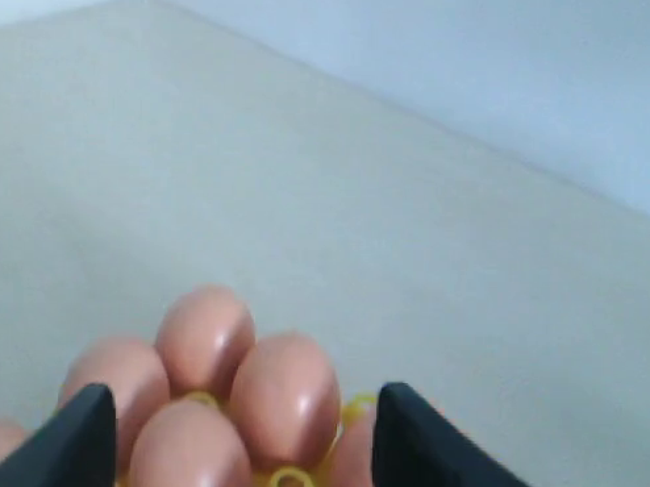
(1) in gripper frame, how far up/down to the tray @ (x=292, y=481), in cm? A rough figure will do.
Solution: down: 8 cm
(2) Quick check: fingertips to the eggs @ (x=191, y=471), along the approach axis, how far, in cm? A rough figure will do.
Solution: approx. 7 cm
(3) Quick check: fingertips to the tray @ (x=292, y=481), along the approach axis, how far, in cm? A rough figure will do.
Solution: approx. 8 cm
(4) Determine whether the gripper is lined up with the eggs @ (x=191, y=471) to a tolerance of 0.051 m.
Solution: no
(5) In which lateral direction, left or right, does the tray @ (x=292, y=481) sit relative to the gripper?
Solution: right
